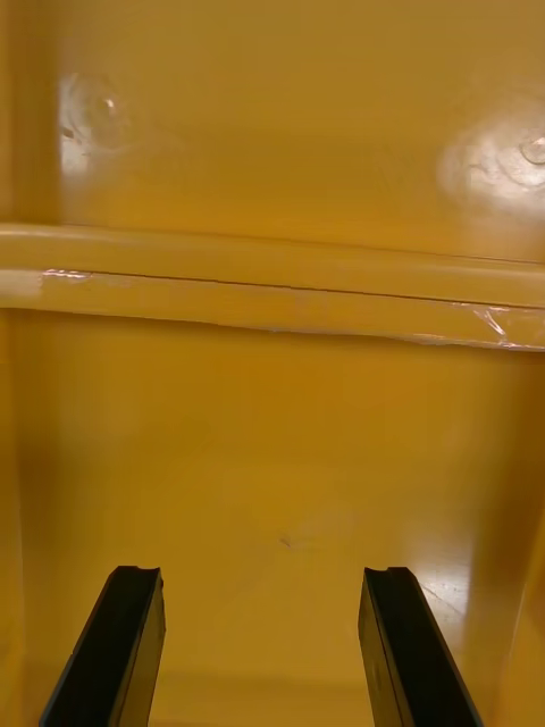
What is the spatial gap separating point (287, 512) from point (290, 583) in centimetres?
4.6

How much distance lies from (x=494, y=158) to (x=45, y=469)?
0.933ft

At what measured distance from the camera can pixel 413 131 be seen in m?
0.21

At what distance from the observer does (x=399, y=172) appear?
216mm

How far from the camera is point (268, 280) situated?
0.16 meters

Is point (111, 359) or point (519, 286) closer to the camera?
point (519, 286)

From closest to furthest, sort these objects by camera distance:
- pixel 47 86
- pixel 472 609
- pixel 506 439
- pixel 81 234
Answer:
1. pixel 81 234
2. pixel 47 86
3. pixel 506 439
4. pixel 472 609

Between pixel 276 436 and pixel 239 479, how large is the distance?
0.03 meters

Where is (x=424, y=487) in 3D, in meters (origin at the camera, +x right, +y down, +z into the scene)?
(0.091, 0.070, 0.252)

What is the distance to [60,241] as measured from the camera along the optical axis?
16.2 centimetres

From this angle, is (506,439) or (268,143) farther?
(506,439)

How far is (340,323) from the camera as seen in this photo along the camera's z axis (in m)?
0.17

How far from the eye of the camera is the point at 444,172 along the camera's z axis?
217 millimetres

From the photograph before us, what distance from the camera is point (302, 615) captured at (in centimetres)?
26.9

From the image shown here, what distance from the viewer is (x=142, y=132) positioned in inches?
8.34

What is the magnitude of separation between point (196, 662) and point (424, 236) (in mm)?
282

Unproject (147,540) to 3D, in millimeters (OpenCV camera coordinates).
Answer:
(-67, 102, 258)

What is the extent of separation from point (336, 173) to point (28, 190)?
5.91 inches

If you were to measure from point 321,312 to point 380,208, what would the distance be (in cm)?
8.7

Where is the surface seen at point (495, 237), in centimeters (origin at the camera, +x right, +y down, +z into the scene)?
(11.7, -6.3, 22.4)

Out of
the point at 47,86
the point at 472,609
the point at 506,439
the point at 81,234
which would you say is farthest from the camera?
the point at 472,609

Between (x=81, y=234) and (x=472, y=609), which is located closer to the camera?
(x=81, y=234)

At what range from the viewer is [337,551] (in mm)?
260
